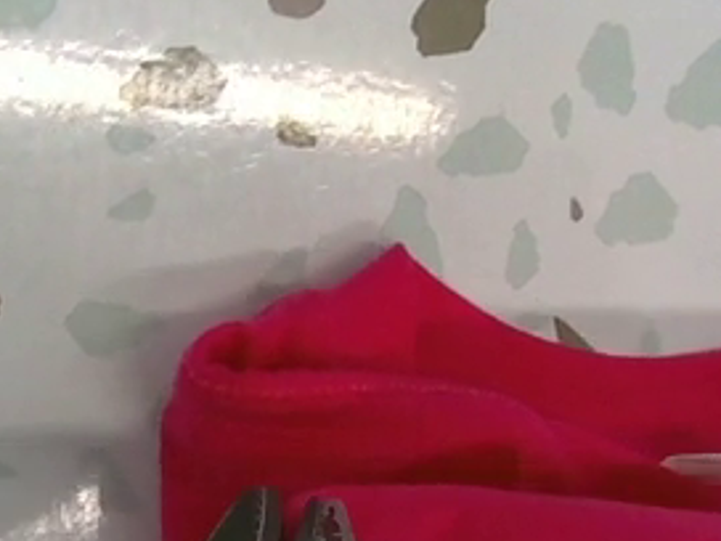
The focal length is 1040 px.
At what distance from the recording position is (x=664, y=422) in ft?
0.778

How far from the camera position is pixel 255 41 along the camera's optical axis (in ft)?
0.620

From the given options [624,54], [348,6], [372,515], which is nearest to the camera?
[372,515]

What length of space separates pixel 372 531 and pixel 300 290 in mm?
51

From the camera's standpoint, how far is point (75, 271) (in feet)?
0.590

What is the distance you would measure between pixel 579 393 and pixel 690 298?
3.8cm

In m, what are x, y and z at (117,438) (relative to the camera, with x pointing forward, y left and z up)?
(0.187, 0.044, -0.031)

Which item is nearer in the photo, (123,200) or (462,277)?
(123,200)

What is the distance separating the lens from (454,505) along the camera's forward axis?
0.564 ft

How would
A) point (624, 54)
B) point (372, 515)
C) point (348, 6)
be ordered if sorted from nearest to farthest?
point (372, 515) < point (348, 6) < point (624, 54)

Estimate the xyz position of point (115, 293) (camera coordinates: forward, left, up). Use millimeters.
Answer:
(183, 44, -4)

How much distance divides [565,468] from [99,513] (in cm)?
9.5

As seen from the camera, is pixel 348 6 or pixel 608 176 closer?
pixel 348 6

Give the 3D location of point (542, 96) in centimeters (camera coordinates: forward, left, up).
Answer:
(21.5, -3.7, 3.5)

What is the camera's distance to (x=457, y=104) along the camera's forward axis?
0.207 meters

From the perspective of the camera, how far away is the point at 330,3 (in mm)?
194

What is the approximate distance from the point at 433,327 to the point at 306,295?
0.028 meters

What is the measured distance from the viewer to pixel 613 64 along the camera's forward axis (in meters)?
0.222

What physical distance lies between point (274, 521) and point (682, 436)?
0.465 feet

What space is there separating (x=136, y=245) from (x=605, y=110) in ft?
0.341

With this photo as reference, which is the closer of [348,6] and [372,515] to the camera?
[372,515]

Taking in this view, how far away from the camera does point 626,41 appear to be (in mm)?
223

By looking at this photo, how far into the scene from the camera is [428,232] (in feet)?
0.683
